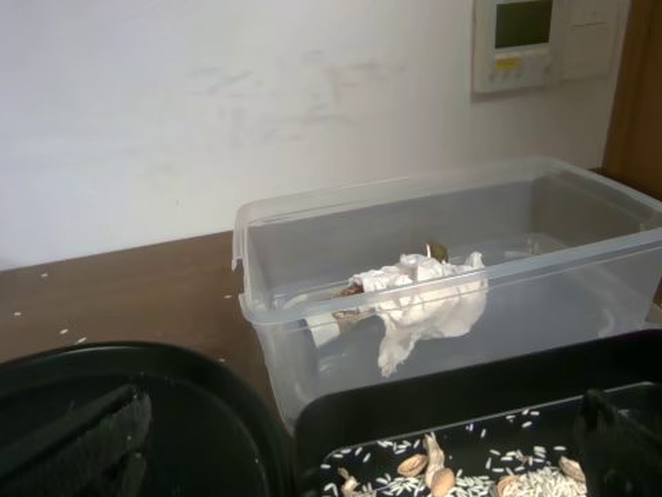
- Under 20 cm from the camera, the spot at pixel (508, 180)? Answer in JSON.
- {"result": false}
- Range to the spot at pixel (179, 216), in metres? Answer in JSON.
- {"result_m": 0.615}
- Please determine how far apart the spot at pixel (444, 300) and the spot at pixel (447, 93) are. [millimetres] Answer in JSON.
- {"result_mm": 420}
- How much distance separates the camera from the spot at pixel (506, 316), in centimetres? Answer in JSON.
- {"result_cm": 31.7}
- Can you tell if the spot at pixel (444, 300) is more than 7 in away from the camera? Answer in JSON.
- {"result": true}
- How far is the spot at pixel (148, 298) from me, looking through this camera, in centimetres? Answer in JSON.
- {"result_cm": 49.8}
